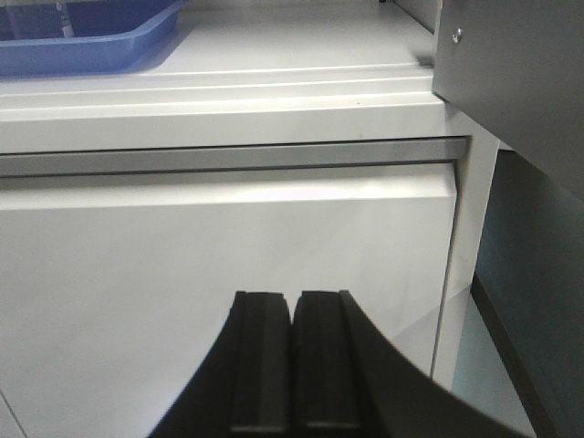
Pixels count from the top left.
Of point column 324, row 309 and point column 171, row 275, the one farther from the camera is point column 171, row 275.
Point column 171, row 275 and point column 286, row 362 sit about 0.30 metres from each other.
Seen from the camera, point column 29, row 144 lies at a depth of 0.31 metres.
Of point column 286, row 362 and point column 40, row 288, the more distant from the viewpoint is point column 40, row 288.
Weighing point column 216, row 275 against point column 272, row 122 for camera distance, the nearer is point column 272, row 122.
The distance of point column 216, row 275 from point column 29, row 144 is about 0.16 metres.
